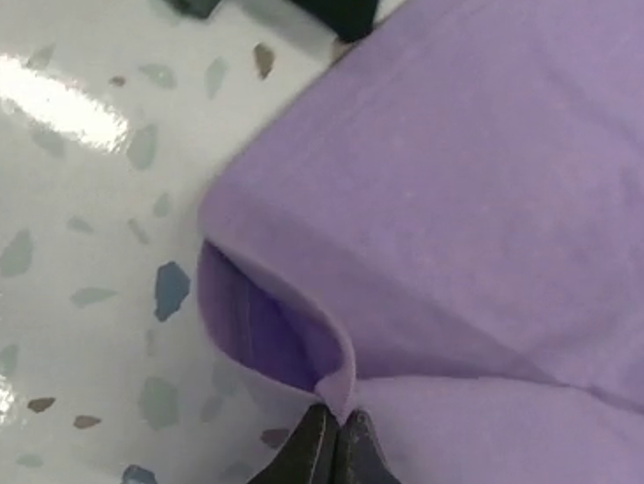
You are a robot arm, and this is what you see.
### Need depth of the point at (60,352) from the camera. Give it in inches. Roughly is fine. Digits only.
10

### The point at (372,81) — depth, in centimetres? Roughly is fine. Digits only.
27

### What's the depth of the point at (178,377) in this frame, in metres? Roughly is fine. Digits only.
0.26

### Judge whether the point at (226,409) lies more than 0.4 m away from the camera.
No.

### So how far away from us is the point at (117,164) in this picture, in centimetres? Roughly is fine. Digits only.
25

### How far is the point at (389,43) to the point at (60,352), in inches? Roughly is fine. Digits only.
7

